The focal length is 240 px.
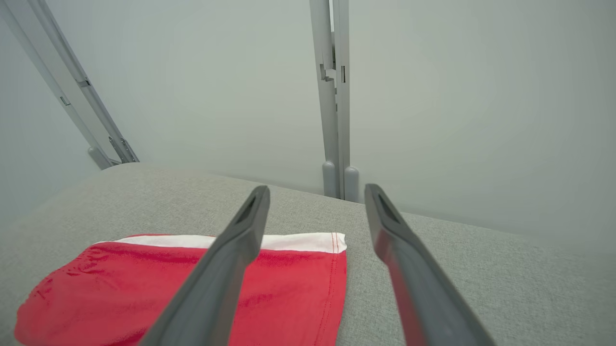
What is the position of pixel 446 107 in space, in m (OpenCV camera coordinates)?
(0.286, -0.133, 0.482)

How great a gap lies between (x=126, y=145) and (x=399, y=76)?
1174 millimetres

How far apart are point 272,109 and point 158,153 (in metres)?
0.64

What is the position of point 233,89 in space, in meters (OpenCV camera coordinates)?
(-0.208, -0.234, 0.667)

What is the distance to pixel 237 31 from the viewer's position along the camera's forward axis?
564mm

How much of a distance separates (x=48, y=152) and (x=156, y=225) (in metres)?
0.97

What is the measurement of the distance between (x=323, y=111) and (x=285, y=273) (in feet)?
1.40

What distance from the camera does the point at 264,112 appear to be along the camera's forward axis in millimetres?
674

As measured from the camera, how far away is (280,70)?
58.3cm

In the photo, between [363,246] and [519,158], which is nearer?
[363,246]

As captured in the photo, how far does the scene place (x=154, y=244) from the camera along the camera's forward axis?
317 mm

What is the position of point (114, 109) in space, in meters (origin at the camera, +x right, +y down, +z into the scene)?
(-0.779, -0.254, 0.937)

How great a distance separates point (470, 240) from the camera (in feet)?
0.99

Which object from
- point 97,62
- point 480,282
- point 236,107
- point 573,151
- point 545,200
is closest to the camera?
point 480,282

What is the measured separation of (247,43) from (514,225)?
796mm

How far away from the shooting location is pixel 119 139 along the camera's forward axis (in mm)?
1048

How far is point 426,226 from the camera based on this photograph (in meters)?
0.33

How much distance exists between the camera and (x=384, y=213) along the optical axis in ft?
0.30

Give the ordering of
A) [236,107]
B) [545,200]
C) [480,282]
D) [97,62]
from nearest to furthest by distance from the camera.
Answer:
[480,282], [545,200], [236,107], [97,62]

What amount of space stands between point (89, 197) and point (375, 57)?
2.036ft

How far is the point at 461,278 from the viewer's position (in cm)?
25.6

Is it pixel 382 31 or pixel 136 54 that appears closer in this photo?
pixel 382 31

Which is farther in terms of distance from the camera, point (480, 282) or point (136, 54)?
point (136, 54)
